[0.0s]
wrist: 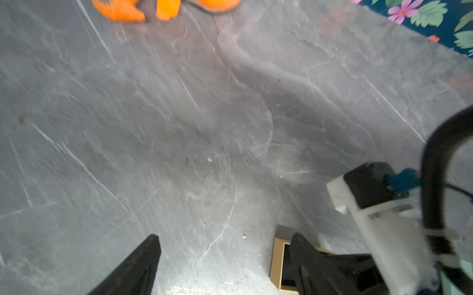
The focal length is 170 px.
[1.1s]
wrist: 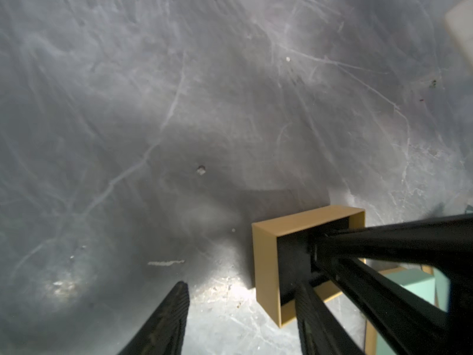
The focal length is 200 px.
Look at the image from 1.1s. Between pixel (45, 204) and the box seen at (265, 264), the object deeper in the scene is the box seen at (265, 264).
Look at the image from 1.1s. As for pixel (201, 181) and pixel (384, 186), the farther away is pixel (384, 186).
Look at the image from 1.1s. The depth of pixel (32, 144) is 91 millimeters.
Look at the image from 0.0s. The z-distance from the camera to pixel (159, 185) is 206 millimeters.
